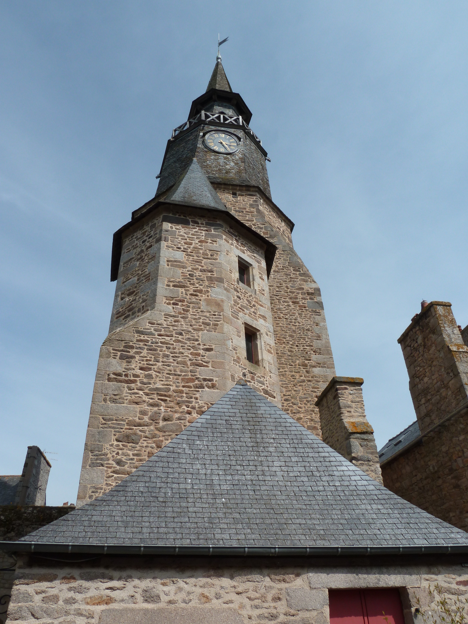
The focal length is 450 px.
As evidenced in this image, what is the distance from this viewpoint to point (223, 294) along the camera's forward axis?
8031mm

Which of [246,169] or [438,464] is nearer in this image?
[438,464]

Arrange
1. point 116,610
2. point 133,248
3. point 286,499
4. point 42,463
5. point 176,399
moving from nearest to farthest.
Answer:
point 116,610, point 286,499, point 176,399, point 133,248, point 42,463

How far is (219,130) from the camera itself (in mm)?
16016

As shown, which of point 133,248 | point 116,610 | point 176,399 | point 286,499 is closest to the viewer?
point 116,610

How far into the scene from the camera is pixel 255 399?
20.4 ft

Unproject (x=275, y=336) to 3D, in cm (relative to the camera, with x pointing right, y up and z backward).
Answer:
(97, -57, -1044)

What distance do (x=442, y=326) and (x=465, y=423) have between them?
1.90 m

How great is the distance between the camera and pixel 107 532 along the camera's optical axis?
12.8 feet

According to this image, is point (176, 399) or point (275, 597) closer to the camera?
point (275, 597)

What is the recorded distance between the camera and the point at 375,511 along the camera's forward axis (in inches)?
181

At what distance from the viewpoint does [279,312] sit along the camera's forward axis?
428 inches

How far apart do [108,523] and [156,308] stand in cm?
393

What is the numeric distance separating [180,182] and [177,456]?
23.0ft

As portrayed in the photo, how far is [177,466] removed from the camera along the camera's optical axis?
4805 mm

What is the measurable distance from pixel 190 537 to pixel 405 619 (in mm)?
2113

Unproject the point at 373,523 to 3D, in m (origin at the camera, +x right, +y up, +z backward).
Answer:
(1.37, -2.08, -4.41)

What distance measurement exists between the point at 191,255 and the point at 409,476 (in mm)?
5681

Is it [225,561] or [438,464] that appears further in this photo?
[438,464]

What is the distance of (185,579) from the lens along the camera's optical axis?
12.7ft

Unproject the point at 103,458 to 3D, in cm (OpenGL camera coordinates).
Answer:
(-171, -191, -585)

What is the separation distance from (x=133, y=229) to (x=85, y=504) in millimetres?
6161

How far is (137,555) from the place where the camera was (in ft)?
12.7
